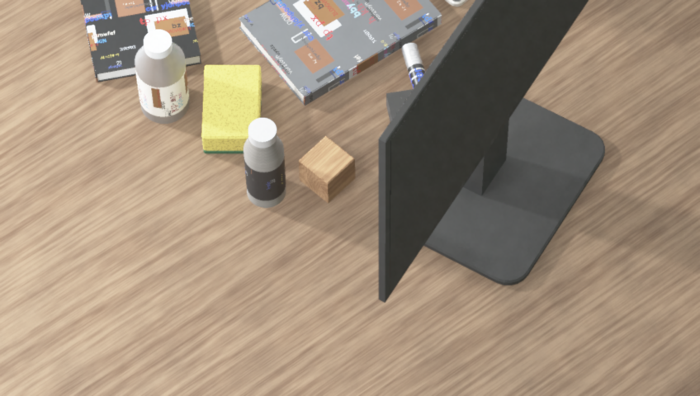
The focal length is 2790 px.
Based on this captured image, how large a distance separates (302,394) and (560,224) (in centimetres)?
34.6

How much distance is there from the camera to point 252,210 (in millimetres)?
3075

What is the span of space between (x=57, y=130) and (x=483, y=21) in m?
0.630

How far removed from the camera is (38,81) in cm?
316.4

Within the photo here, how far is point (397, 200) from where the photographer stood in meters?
2.727

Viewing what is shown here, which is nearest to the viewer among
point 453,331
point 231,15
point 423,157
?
point 423,157

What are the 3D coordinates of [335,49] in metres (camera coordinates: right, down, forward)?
(-0.016, -0.168, 3.160)

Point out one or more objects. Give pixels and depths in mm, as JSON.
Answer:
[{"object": "monitor", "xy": [483, 149], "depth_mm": 2939}, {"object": "bottle", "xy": [264, 164], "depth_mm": 2999}]

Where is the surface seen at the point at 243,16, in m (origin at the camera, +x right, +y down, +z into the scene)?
(-0.122, -0.206, 3.184)

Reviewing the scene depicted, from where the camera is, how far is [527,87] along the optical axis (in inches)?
117.77

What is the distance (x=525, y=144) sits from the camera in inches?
122.19

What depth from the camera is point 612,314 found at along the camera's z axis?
3.004m

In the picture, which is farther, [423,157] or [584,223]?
[584,223]

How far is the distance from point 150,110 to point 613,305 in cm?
56.0

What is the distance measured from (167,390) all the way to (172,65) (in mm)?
361

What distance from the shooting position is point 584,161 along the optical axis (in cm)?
309.2

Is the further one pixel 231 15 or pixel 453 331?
pixel 231 15

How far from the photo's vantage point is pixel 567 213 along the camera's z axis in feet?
10.048
